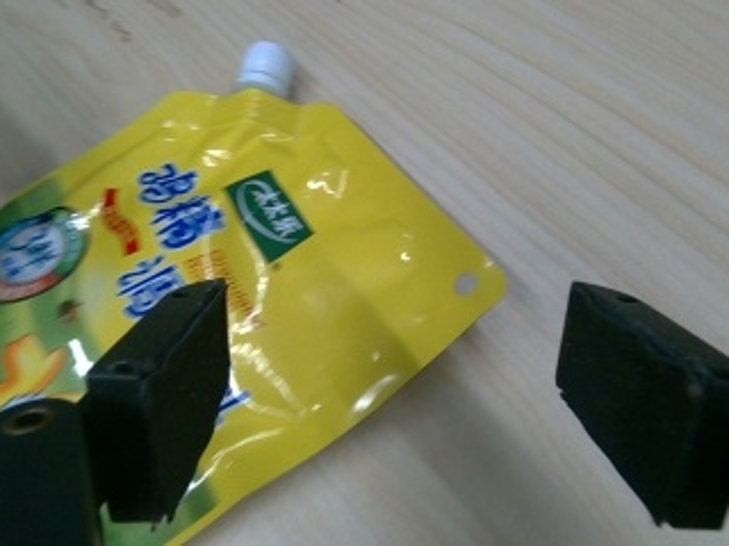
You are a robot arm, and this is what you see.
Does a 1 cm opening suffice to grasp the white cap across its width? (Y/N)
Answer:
N
